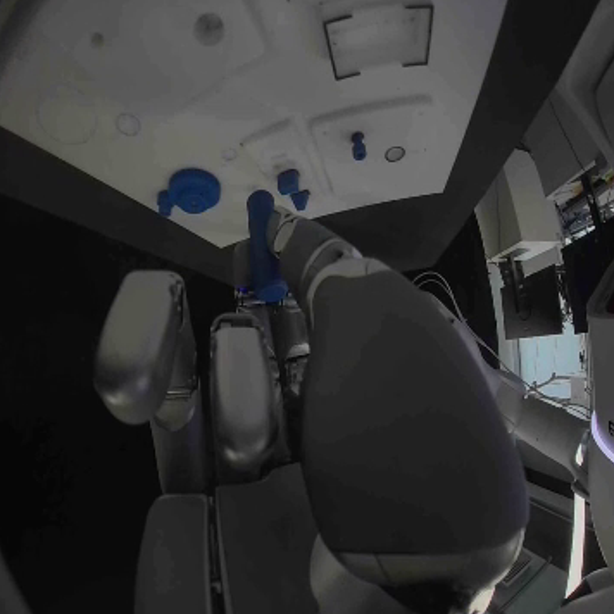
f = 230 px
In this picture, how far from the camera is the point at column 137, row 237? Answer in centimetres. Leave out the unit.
31.7
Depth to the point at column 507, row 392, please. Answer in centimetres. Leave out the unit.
38.9
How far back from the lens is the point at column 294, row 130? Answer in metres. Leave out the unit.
0.194
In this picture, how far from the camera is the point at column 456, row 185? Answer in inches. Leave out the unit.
11.0
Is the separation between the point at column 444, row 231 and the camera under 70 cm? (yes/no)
yes
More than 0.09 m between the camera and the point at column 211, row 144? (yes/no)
yes
